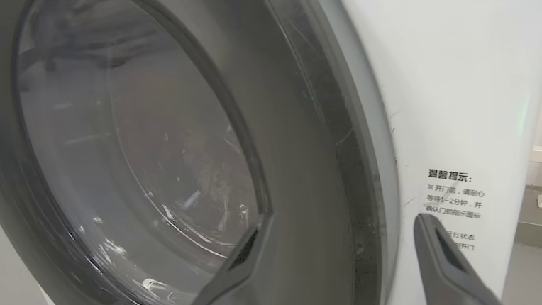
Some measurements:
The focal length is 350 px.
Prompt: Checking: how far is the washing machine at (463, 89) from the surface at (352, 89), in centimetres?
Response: 5.3 centimetres.

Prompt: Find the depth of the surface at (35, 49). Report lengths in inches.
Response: 13.7 inches.

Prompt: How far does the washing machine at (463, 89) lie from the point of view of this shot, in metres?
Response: 0.157 metres.

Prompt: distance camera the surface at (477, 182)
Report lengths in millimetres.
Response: 163 millimetres.

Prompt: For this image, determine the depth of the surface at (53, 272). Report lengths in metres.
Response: 0.428 metres.

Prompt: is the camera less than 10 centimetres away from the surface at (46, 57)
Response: Nope.

